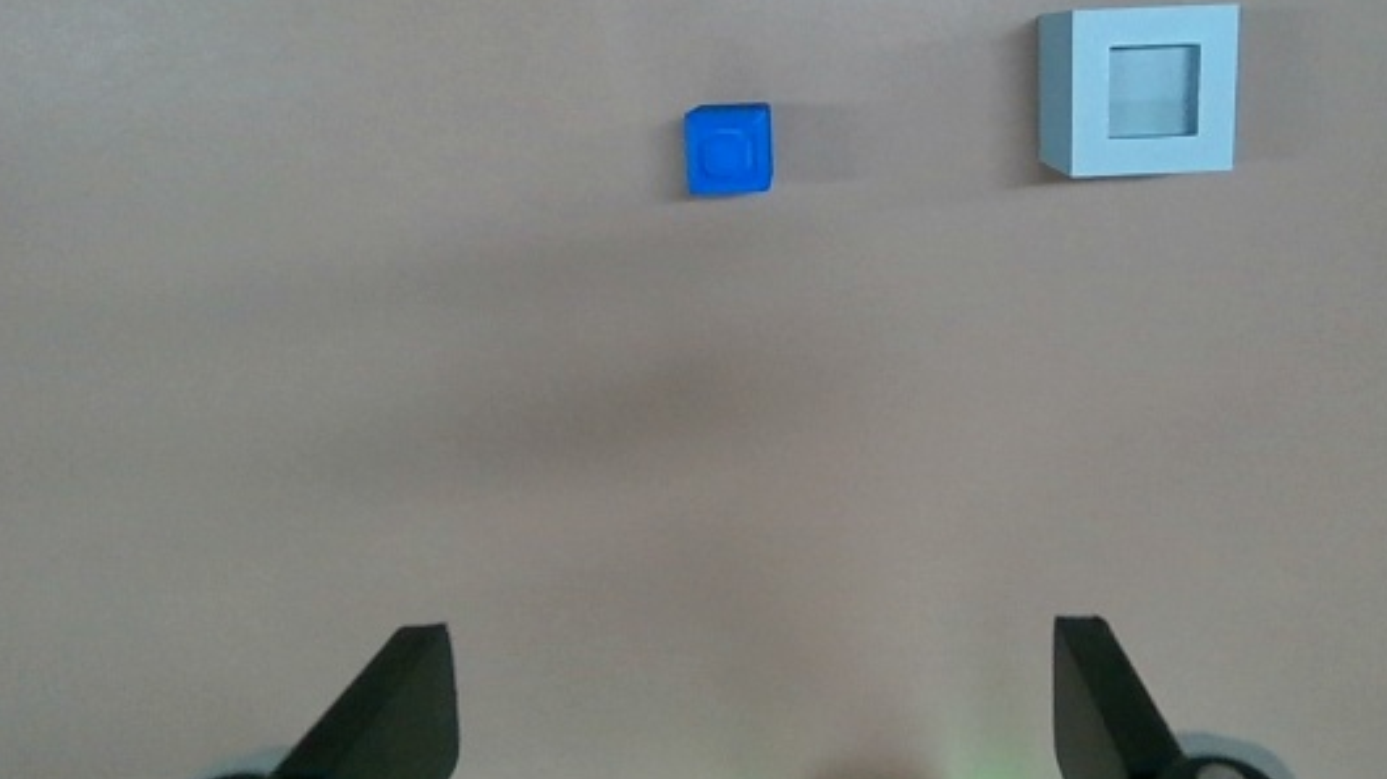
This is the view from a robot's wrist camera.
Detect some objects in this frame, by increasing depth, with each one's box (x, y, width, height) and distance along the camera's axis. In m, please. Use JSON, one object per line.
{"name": "blue cube", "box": [1038, 5, 202, 173], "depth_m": 0.556}
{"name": "blue cube", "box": [684, 102, 89, 95], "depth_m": 0.559}

